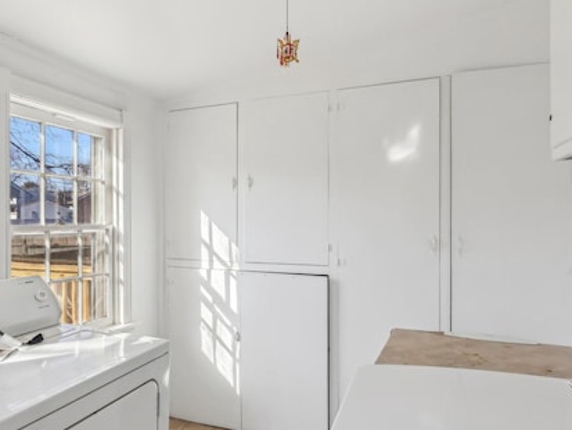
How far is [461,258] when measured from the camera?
255cm

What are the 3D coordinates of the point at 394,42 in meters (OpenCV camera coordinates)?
(0.62, -1.01, 2.71)

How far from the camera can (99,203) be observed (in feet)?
8.84

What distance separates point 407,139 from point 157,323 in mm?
2071

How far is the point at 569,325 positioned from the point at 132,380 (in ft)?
7.01

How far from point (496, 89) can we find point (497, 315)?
1196 millimetres

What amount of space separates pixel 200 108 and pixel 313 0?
1193mm

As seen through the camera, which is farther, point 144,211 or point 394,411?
point 144,211

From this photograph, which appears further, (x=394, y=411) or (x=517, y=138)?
(x=517, y=138)

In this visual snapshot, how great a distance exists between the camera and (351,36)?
2.60 metres

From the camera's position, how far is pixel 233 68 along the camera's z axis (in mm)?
2807

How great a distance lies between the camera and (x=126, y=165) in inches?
110

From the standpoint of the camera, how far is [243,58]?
2687 mm

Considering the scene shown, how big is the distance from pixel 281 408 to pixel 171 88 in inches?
86.6

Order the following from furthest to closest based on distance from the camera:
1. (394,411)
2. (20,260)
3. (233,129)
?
(233,129)
(20,260)
(394,411)

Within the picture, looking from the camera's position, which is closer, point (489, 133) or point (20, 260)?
point (20, 260)

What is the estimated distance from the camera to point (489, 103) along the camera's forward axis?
252cm

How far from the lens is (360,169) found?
8.92 feet

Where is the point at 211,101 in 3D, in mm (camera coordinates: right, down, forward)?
(-519, -773, 3048)

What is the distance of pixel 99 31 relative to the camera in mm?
2068

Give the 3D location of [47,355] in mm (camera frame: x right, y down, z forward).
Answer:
(-809, 477, 1453)

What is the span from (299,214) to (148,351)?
1471 millimetres

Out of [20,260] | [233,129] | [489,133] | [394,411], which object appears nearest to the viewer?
[394,411]
